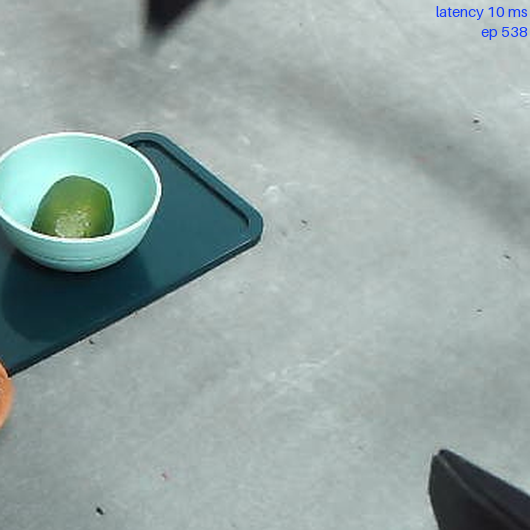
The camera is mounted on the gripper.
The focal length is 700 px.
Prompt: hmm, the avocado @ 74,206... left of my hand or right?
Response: Left.

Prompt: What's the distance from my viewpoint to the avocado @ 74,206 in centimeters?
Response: 50.4 cm.

